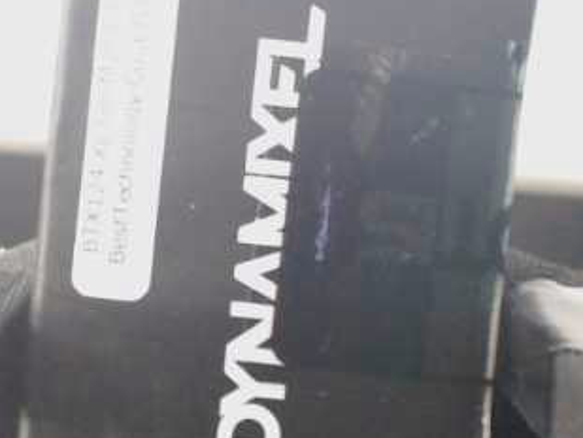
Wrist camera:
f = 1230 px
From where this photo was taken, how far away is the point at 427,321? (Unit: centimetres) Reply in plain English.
Measured from the camera, the point at 427,321 is 12.5 centimetres away.
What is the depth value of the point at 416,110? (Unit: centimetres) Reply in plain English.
Seen from the camera, the point at 416,110 lies at a depth of 12.5 centimetres.
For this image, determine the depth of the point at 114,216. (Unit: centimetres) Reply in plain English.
The estimated depth of the point at 114,216 from the camera is 12.5 centimetres.
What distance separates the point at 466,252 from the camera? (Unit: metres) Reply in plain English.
The distance from the camera to the point at 466,252 is 0.125 metres.
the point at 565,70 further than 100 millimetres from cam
yes
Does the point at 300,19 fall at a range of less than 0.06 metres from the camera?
no
